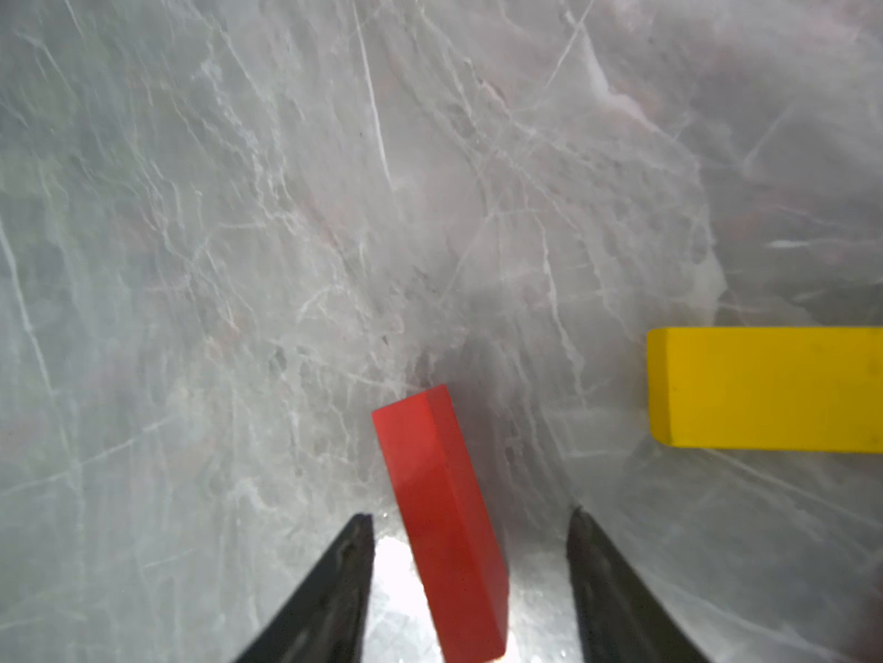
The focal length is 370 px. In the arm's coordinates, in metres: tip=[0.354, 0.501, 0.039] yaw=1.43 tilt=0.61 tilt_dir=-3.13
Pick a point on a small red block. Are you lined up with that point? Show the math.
Small red block: at (442, 516)
Where the gripper would land, going straight down: (458, 536)
Gap right in the picture ≈ -0.003 m
Gap up in the picture ≈ 0.007 m
Picture right, in the arm's axes = (cos(yaw), sin(yaw)) = (cos(1.43), sin(1.43)) = (0.140, 0.990)
Picture up, in the arm's axes = (-sin(yaw), cos(yaw)) = (-0.990, 0.140)
Move = gap right × picture right + gap up × picture up = -0.003 × (0.140, 0.990) + 0.007 × (-0.990, 0.140) = (-0.007, -0.002) m
Goal = tip + move = (0.354, 0.501) + (-0.007, -0.002) = (0.347, 0.499) m
Length of the move = √((-0.007)² + (-0.002)²) = 0.007 m
Lined up (within 0.02 m)? 0.007 < 0.02, so yes
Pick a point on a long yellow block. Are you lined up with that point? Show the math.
Long yellow block: at (807, 390)
Where the gripper would land, going straight down: (458, 536)
Gap right in the picture ≈ 0.090 m
Gap up in the picture ≈ 0.034 m
Picture right, in the arm's axes = (cos(yaw), sin(yaw)) = (cos(1.43), sin(1.43)) = (0.140, 0.990)
Picture up, in the arm's axes = (-sin(yaw), cos(yaw)) = (-0.990, 0.140)
Move = gap right × picture right + gap up × picture up = 0.090 × (0.140, 0.990) + 0.034 × (-0.990, 0.140) = (-0.021, 0.094) m
Goal = tip + move = (0.354, 0.501) + (-0.021, 0.094) = (0.333, 0.595) m
Length of the move = √((-0.021)² + 0.094²) = 0.096 m
Lined up (within 0.02 m)? 0.096 ≥ 0.02, so no
